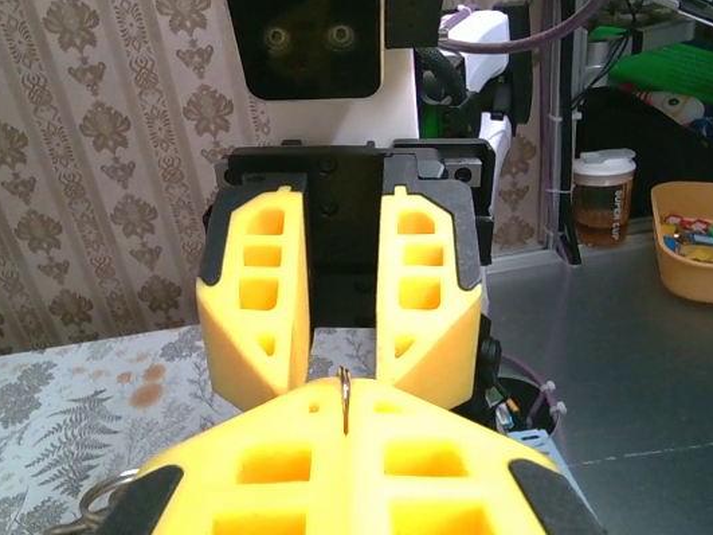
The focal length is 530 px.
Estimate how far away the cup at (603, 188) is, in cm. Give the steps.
Physical size ≈ 14.5 cm
Edge pixels: (601, 245), (605, 150)
Apparent size = sqrt((605 - 601)^2 + (245 - 150)^2) = 95 px
Distance = focal length * physical size / apparent size = 530 * 14.5 / 95 = 80.9 cm
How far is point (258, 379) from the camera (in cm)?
11.4
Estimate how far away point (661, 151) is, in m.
1.01
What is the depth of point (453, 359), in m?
0.12
